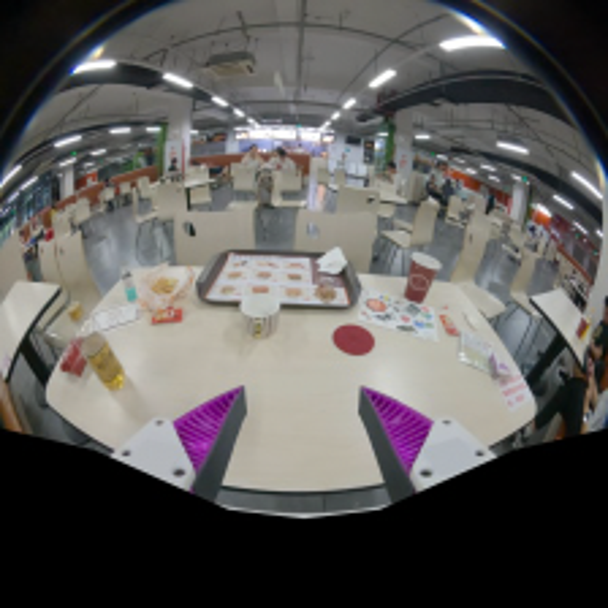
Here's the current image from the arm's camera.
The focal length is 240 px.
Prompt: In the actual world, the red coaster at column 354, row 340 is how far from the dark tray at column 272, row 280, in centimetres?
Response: 28.3 cm

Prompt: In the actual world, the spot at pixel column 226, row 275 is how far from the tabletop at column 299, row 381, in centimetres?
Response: 40.2 cm

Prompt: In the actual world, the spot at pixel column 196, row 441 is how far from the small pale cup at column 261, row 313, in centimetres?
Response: 39.4 cm

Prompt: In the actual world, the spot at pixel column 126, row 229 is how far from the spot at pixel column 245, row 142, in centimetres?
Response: 450.4 cm

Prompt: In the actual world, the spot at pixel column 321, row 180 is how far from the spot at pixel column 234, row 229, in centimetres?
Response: 492.9 cm

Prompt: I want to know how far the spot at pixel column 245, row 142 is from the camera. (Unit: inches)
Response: 229.4 in

